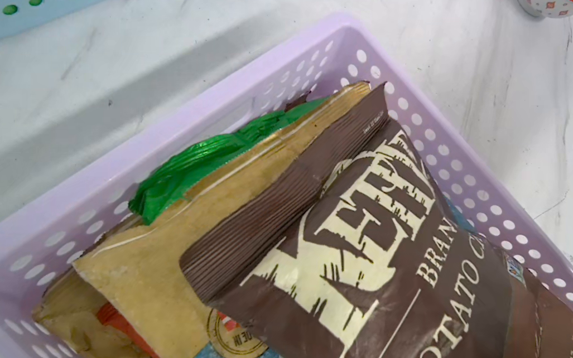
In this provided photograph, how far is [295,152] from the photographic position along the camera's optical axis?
22.7cm

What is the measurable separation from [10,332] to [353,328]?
0.13 metres

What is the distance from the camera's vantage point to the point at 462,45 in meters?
0.41

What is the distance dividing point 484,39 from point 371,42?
0.25 m

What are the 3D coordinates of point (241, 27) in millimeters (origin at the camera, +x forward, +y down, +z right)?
(339, -117, -33)

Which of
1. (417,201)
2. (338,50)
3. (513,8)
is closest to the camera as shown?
(417,201)

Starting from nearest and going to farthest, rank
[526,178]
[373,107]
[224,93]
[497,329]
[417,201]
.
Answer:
[497,329] → [417,201] → [224,93] → [373,107] → [526,178]

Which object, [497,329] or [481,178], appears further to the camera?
[481,178]

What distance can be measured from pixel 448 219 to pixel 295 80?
0.449 feet

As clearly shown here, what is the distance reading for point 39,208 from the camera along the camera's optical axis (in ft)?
0.59

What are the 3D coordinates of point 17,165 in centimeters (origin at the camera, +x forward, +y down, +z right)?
(25.9, -0.5, -15.6)

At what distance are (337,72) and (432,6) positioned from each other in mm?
206

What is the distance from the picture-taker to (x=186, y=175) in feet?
0.71

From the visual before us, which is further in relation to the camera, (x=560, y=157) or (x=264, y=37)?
(x=560, y=157)

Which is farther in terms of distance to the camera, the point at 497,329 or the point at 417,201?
the point at 417,201

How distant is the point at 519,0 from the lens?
47.5cm

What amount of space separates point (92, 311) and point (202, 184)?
0.08m

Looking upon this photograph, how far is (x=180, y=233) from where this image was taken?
0.612ft

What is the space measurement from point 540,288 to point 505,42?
341mm

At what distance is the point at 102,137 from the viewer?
0.28 m

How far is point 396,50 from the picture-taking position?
38.2cm

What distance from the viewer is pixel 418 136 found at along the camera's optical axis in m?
0.27

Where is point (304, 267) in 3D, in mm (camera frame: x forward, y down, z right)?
(159, 36, 9)
